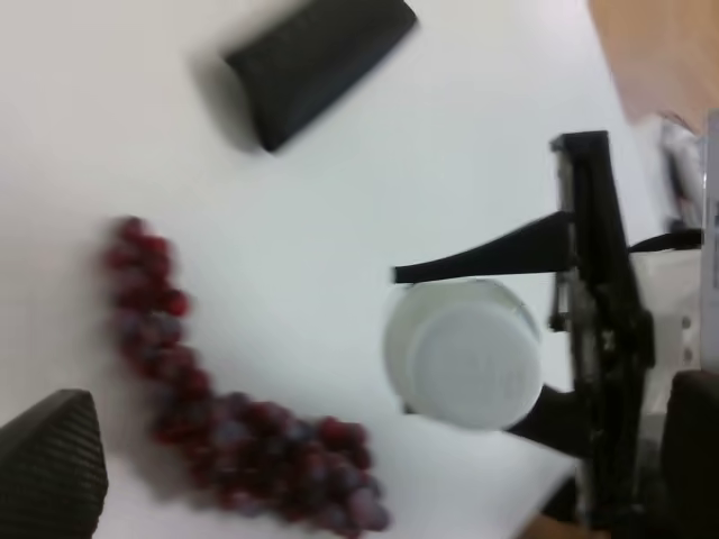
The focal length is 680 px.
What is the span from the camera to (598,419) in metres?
0.28

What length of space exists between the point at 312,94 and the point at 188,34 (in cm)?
9.0

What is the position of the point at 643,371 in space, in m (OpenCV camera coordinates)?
(0.104, 0.037, 0.256)

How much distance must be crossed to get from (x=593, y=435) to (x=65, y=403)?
0.748 ft

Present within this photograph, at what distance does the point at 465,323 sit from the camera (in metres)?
0.21

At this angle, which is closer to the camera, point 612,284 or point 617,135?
point 612,284

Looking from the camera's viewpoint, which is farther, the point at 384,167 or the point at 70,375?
the point at 384,167

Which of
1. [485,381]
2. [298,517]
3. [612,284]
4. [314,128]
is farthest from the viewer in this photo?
[314,128]

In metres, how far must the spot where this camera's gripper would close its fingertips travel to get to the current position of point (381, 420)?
0.41

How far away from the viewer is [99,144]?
40.2 centimetres

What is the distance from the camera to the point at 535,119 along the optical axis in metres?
0.70

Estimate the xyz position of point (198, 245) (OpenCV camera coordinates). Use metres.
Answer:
(-0.105, -0.016, 0.437)

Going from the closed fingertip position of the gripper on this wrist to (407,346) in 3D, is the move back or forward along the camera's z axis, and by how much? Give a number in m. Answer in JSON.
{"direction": "forward", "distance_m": 0.097}

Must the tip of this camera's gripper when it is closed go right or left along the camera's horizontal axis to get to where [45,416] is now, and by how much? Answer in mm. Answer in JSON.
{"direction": "left", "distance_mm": 52}

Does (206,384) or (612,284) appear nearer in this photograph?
(612,284)

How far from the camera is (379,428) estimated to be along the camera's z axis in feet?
1.70

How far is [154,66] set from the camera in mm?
429

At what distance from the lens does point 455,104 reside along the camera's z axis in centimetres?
62.1

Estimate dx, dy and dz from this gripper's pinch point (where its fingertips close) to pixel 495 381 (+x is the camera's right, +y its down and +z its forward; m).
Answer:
(0.037, 0.006, 0.091)

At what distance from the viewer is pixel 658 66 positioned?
91.0cm

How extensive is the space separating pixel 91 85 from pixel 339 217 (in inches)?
7.57

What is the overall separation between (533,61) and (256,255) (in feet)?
1.33

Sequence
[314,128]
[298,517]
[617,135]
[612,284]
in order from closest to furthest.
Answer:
[612,284]
[298,517]
[314,128]
[617,135]

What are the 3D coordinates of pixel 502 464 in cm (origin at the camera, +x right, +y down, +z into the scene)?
(12.3, 17.0, 60.7)

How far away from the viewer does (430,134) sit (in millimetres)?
594

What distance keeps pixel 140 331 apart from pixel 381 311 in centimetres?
20.4

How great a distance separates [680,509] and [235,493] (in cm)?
31.5
